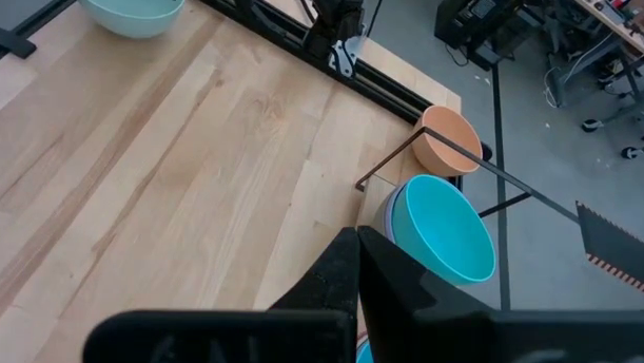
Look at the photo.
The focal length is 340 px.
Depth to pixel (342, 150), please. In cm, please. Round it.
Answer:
62 centimeters
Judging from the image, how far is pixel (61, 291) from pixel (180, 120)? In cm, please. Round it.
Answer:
26 centimeters
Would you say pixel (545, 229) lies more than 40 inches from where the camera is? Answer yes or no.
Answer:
yes
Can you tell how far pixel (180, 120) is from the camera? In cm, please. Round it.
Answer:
51 centimeters
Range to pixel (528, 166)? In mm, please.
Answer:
2470 millimeters
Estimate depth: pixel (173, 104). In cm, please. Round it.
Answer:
51 centimeters
